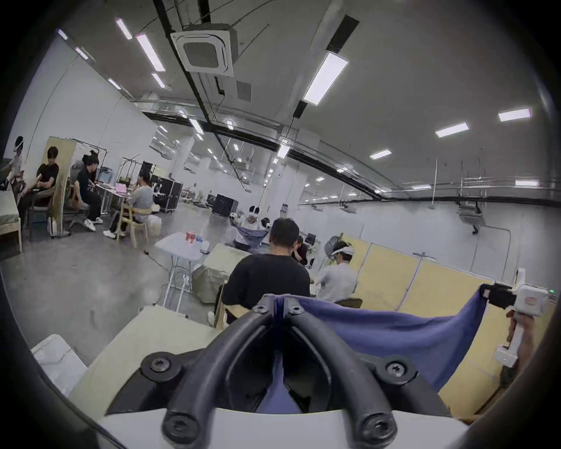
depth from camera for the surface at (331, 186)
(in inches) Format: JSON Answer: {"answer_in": 275.4}
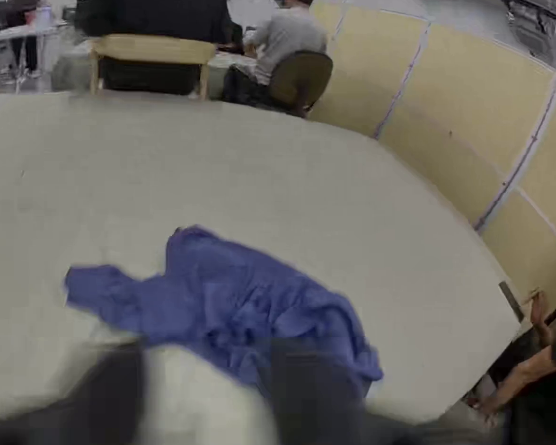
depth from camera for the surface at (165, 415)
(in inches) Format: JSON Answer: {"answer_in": 8.4}
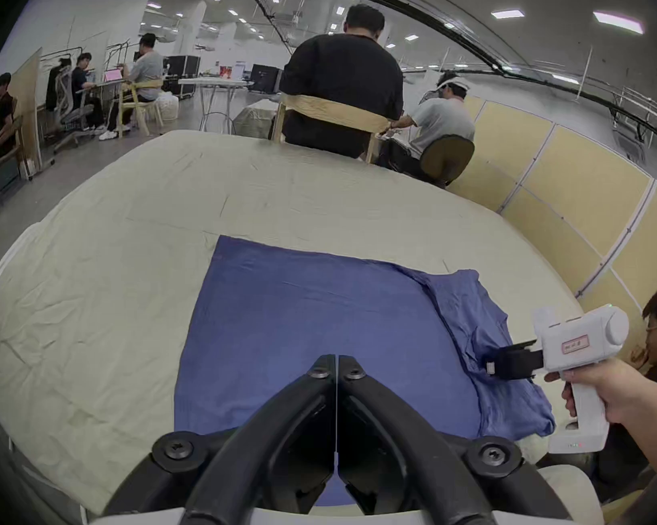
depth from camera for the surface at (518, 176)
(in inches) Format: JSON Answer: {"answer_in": 55.3}
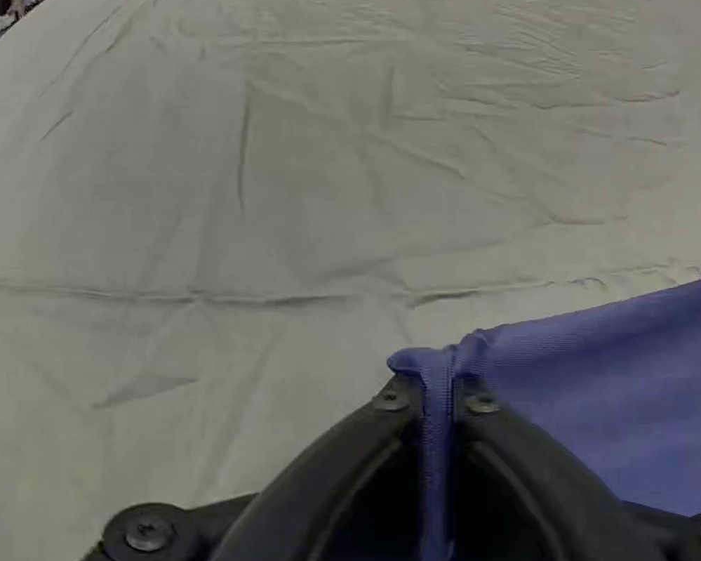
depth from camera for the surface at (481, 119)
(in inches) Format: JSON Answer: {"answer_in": 9.0}
